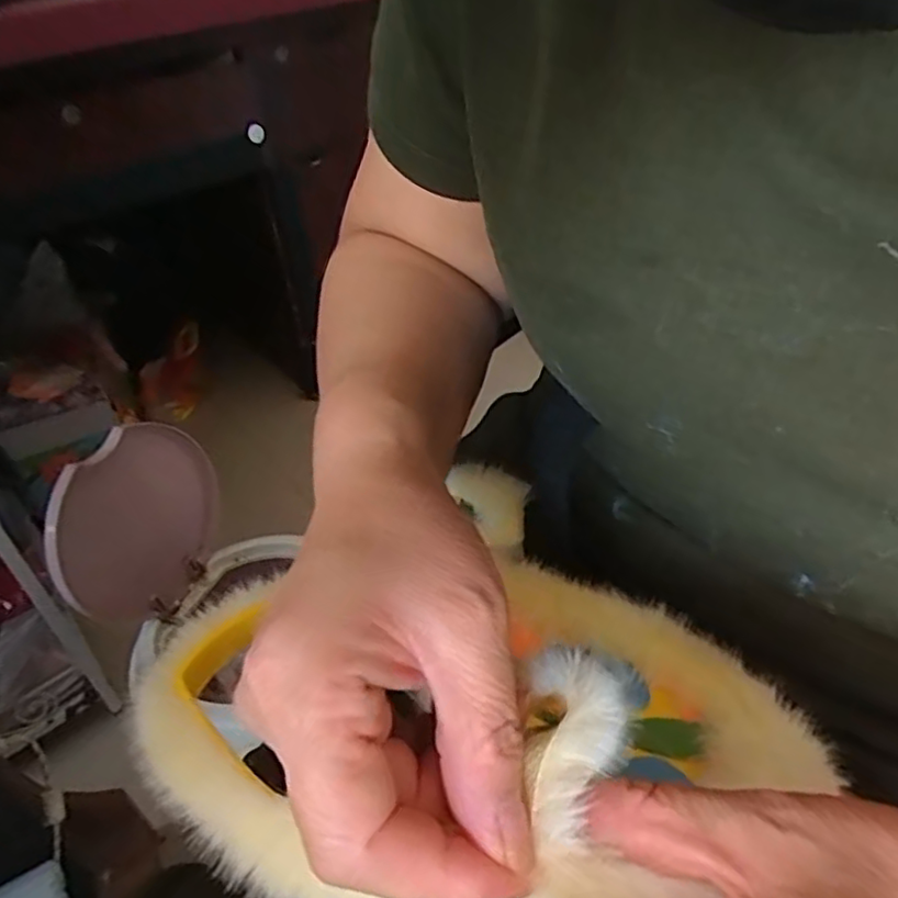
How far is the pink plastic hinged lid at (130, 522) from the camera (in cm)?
64.4
